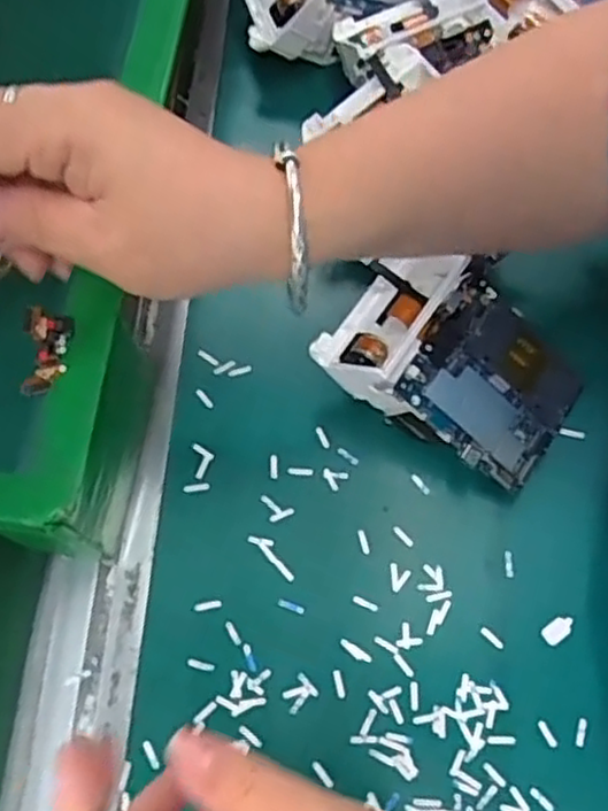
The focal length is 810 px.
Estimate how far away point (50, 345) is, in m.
0.307
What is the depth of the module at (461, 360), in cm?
38.3
